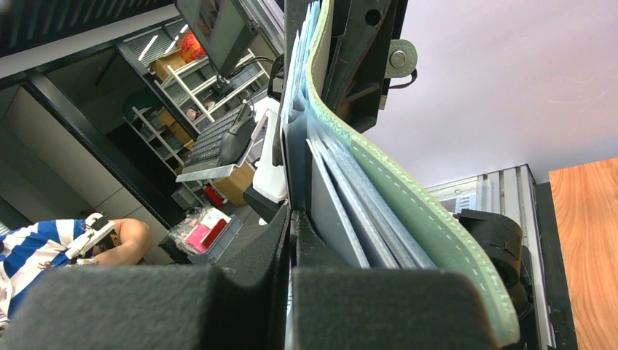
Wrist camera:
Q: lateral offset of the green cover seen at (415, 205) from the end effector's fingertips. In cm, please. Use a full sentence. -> The lateral offset of the green cover seen at (415, 205) from the gripper fingertips is 3.6 cm right.
